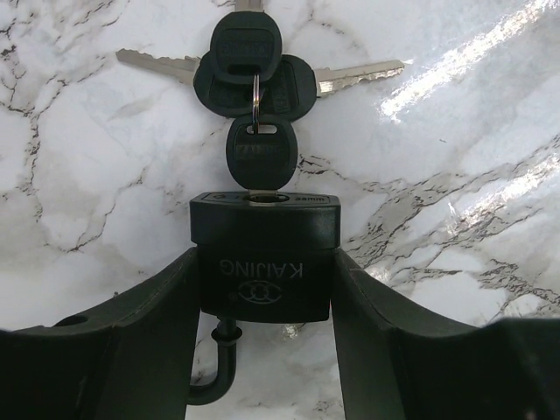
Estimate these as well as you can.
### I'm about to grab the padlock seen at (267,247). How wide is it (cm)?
Close to 5.2 cm.

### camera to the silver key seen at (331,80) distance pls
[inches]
5.5 in from the camera.

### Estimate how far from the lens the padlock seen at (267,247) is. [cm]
About 12.6 cm from the camera.

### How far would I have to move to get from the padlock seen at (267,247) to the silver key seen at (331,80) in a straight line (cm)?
Just about 7.2 cm.

